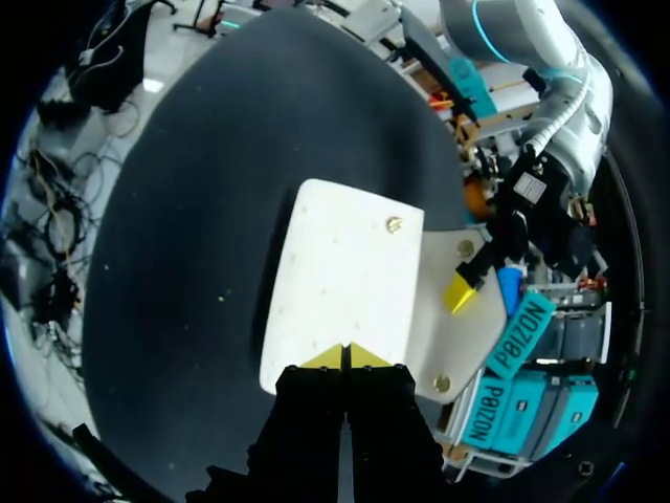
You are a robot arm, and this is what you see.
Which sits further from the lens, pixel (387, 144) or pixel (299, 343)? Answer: pixel (387, 144)
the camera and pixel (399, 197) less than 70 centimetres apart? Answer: yes
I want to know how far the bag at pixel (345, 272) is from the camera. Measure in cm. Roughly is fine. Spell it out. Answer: nineteen centimetres
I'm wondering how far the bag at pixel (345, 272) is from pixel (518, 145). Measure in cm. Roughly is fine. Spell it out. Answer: three hundred seventy-five centimetres
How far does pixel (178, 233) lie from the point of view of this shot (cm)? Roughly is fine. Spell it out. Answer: sixteen centimetres
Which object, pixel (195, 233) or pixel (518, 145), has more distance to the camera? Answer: pixel (518, 145)
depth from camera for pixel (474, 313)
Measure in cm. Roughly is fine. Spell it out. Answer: nineteen centimetres
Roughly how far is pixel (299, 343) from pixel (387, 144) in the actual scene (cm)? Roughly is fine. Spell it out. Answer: thirty-six centimetres
